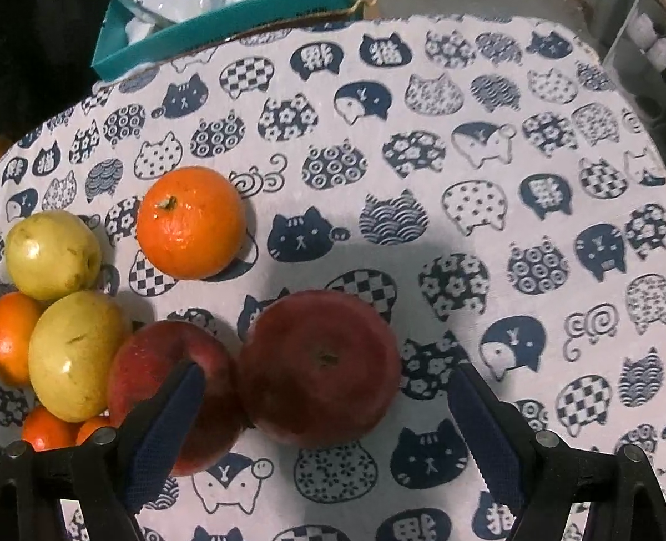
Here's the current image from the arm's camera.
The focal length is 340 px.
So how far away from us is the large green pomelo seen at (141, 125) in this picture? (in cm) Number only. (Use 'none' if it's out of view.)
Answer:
none
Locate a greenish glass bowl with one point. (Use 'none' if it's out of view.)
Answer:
none
